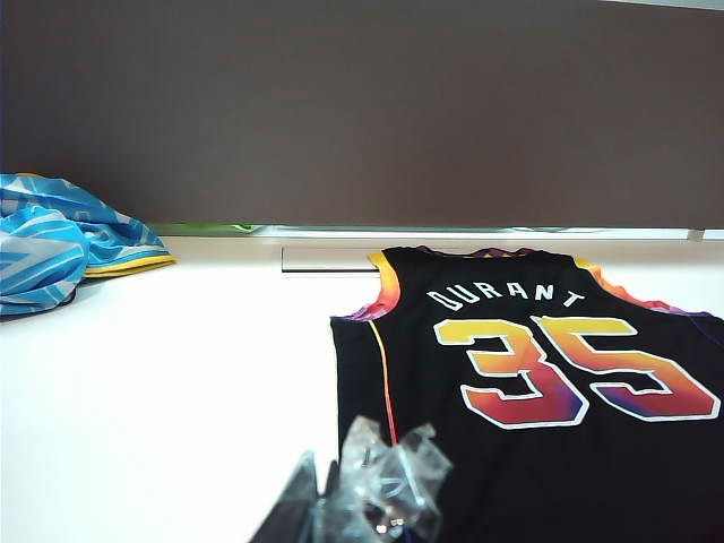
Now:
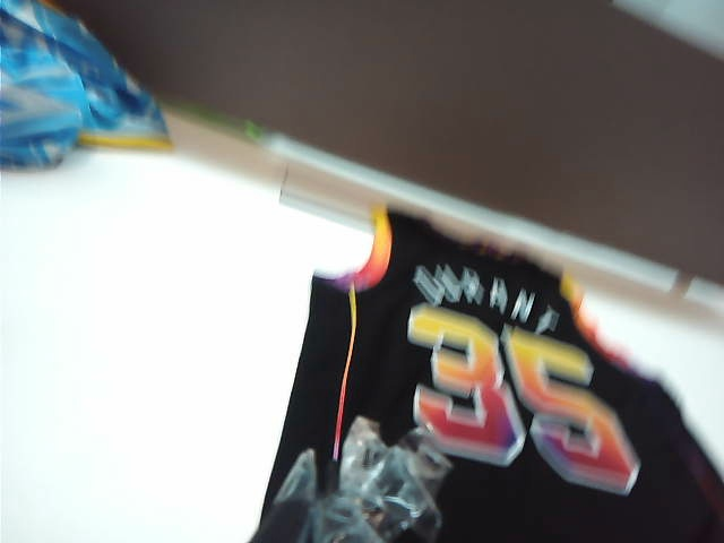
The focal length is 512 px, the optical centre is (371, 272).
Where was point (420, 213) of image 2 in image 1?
[417, 245]
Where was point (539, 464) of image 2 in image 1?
[610, 414]
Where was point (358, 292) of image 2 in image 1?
[377, 321]
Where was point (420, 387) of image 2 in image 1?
[464, 383]
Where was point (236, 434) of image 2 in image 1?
[293, 468]
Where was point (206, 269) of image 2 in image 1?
[227, 342]
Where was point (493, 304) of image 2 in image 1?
[515, 295]
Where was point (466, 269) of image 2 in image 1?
[477, 276]
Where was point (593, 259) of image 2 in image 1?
[600, 236]
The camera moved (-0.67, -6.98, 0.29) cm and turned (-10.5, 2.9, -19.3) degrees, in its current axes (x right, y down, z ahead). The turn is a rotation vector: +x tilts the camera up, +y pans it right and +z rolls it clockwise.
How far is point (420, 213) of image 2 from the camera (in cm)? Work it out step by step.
In image 1: (417, 245)
Lens distortion: small
With the camera's turn undone = (417, 245) rotated by (10.5, -2.9, 19.3) degrees = (415, 164)
Parallax in y = 164 − 213 = -49 px
Pixels from centre = 164 − 272 = -108 px
Depth = (focal length × move down − pixels from centre × move ahead) / parallax = (512 × (-6.98) − (-108) × 0.29) / (-49) = (-3573.76 − (-31.32)) / (-49) = -3542.44 / (-49) = 72.3 cm
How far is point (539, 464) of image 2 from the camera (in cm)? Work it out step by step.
In image 1: (610, 414)
Lens distortion: small
With the camera's turn undone = (610, 414) rotated by (10.5, -2.9, 19.3) degrees = (529, 378)
Parallax in y = 378 − 464 = -86 px
Pixels from centre = 378 − 272 = 106 px
Depth = (focal length × move down − pixels from centre × move ahead) / parallax = (512 × (-6.98) − 106 × 0.29) / (-86) = (-3573.76 − 30.74) / (-86) = -3604.5 / (-86) = 41.9 cm
